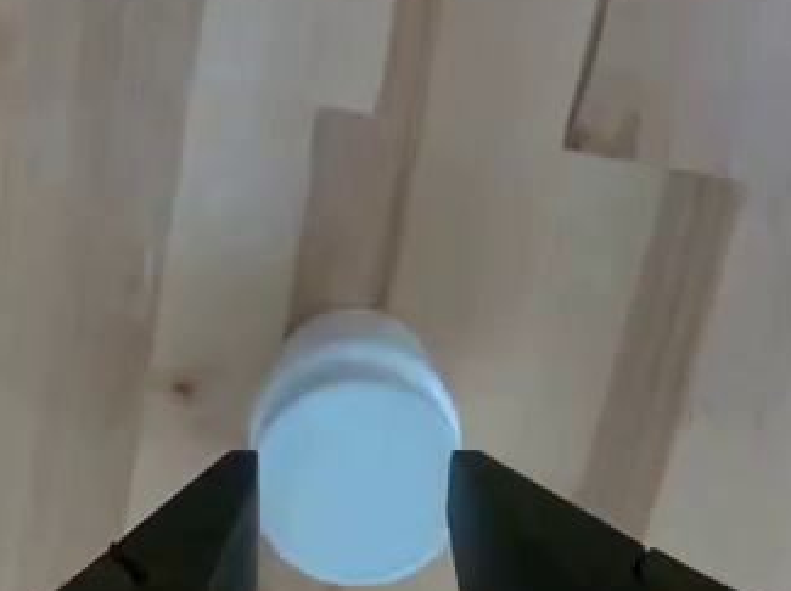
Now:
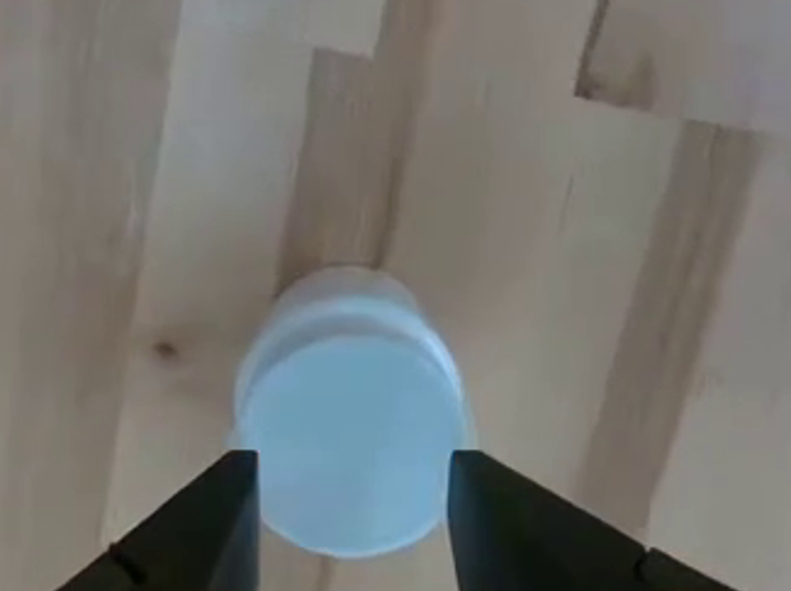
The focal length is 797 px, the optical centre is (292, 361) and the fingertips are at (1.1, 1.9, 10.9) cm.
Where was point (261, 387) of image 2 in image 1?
[274, 428]
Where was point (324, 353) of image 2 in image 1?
[333, 396]
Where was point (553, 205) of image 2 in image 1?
[546, 248]
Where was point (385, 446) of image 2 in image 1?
[388, 480]
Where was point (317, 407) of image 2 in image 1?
[326, 449]
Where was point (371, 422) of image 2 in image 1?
[376, 460]
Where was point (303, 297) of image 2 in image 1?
[313, 339]
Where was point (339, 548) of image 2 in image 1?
[346, 577]
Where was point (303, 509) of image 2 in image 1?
[312, 539]
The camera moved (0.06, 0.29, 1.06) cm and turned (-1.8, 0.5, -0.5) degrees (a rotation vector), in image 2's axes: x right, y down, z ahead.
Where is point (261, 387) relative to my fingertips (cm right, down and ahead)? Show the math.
In image 1: (274, 428)
Lens distortion: small
Without the rotation = (274, 428) rotated by (1.8, -0.5, 0.5) degrees = (267, 403)
Parallax in y = 403 - 387 = 16 px
Pixels from centre = 403 - 361 = 42 px
Depth = (focal length × move down - pixels from centre × move ahead) / parallax = (797 × 0.29 - 42 × 1.06) / 16 = (231.13 - 44.52) / 16 = 186.61 / 16 = 11.7 cm
Right of the camera = (x - centre x) × depth / focal length = (261 - 292) × 11.7 / 797 = -0.5 cm
Down from the camera = (y - centre y) × depth / focal length = (387 - 361) × 11.7 / 797 = 0.4 cm
Offset = (right, down, depth) - fingertips = (-0.5, 0.4, 11.7) - (1.1, 1.9, 10.9) = (-1.6, -1.5, 0.8) cm
Between the fingers? maybe
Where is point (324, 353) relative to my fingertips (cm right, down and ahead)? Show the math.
In image 1: (333, 396)
Lens distortion: small
Without the rotation = (333, 396) rotated by (1.8, -0.5, 0.5) degrees = (326, 371)
Parallax in y = 371 - 353 = 18 px
Pixels from centre = 371 - 361 = 10 px
Depth = (focal length × move down - pixels from centre × move ahead) / parallax = (797 × 0.29 - 10 × 1.06) / 18 = (231.13 - 10.6) / 18 = 220.53 / 18 = 12.3 cm
Right of the camera = (x - centre x) × depth / focal length = (324 - 292) × 12.3 / 797 = 0.5 cm
Down from the camera = (y - centre y) × depth / focal length = (353 - 361) × 12.3 / 797 = -0.1 cm
Offset = (right, down, depth) - fingertips = (0.5, -0.1, 12.3) - (1.1, 1.9, 10.9) = (-0.6, -2.0, 1.4) cm
Between the fingers? no
